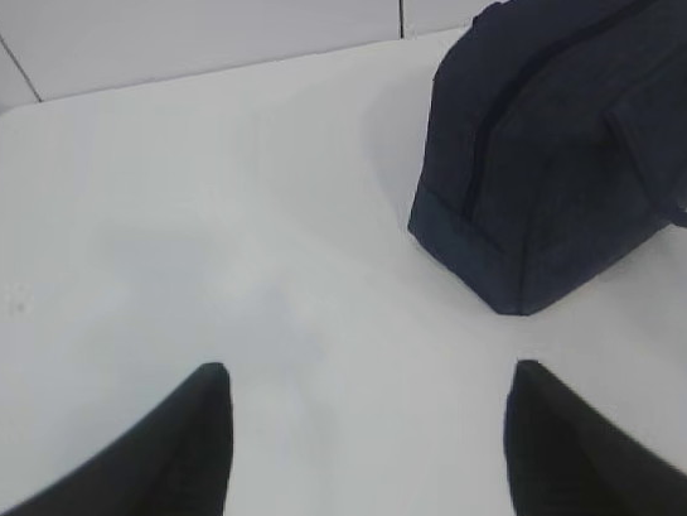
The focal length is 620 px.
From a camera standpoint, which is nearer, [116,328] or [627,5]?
[627,5]

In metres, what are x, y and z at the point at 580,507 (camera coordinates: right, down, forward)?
(0.032, 0.034, 0.086)

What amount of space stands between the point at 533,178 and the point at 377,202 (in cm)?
21.5

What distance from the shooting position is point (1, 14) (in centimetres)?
56.5

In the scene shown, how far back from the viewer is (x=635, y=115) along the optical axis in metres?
0.332

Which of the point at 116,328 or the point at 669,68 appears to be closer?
the point at 669,68

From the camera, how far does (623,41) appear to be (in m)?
0.337

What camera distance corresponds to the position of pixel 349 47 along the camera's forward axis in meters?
0.665

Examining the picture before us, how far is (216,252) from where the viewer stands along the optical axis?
0.530 metres

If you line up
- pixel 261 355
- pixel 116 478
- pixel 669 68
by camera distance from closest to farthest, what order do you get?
pixel 116 478 → pixel 669 68 → pixel 261 355

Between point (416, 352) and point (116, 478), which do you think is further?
point (416, 352)

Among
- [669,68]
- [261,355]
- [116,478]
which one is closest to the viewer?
[116,478]

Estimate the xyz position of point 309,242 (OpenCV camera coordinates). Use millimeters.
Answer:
(-29, -13, 525)

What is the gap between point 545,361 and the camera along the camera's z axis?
0.441 m

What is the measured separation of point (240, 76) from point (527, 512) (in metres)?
0.618

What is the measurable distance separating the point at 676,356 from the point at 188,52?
51.8 centimetres

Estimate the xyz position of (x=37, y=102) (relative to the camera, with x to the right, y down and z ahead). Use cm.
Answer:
(-32.3, -16.4, 66.4)

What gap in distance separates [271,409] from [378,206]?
19.8cm

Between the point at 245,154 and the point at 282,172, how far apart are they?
46mm

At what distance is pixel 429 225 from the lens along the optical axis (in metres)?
0.441

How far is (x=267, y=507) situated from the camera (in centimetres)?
40.5

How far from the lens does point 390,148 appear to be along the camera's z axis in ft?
1.898

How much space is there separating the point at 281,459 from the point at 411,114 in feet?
1.137
